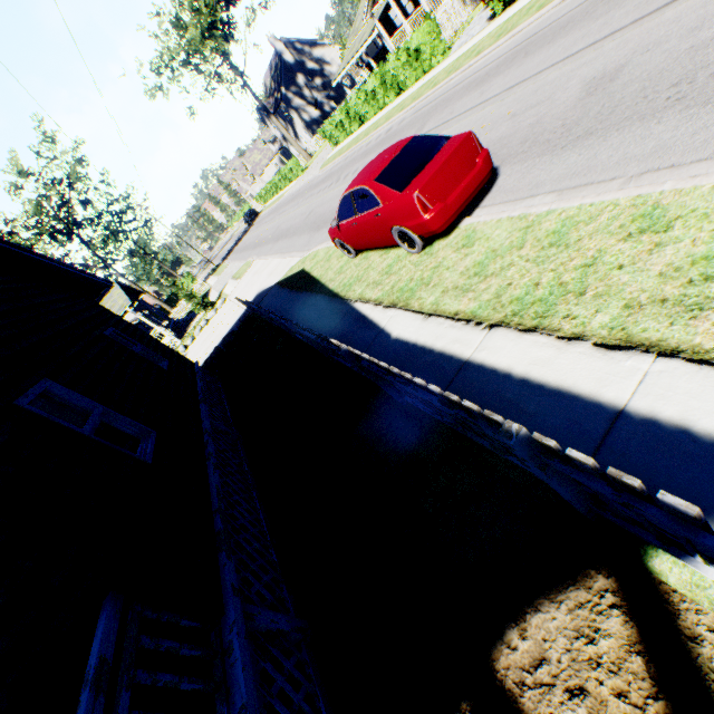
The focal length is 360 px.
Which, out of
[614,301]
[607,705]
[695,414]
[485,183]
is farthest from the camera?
[485,183]

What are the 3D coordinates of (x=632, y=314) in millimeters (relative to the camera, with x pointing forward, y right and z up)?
(3229, 2487, 388)

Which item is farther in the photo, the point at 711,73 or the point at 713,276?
the point at 711,73

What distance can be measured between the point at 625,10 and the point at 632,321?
8.13m

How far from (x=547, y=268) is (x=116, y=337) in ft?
32.6

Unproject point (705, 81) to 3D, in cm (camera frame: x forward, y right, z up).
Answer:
(441, 430, 339)

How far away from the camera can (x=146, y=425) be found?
5.58 m

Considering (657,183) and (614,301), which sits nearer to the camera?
(614,301)

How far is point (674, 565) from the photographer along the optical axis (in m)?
2.16

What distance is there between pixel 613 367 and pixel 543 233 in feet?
7.90

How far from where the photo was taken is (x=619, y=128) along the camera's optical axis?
5066 mm

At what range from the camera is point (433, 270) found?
626 centimetres

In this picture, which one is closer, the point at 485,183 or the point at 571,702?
the point at 571,702

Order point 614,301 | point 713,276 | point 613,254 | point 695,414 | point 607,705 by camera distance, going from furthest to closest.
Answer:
1. point 613,254
2. point 614,301
3. point 713,276
4. point 695,414
5. point 607,705

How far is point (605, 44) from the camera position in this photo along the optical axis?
6848mm

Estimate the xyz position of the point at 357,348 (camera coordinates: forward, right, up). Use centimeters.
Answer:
(658, 1, 15)

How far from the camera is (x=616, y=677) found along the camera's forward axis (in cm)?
211

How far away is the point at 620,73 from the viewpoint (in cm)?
587

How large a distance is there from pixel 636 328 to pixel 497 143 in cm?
639

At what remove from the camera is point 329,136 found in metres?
30.0

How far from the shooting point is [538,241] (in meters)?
4.72

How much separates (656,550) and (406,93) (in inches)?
952

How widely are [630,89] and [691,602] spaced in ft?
22.2
